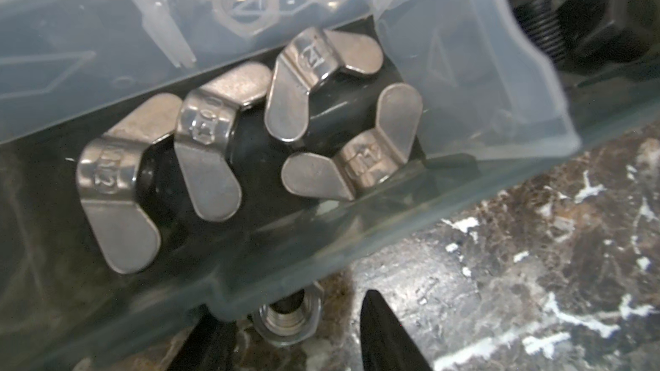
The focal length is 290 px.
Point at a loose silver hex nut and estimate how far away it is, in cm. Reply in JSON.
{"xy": [287, 321], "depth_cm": 9.9}
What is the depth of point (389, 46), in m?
0.109
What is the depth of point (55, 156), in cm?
10.0
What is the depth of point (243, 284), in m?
0.062
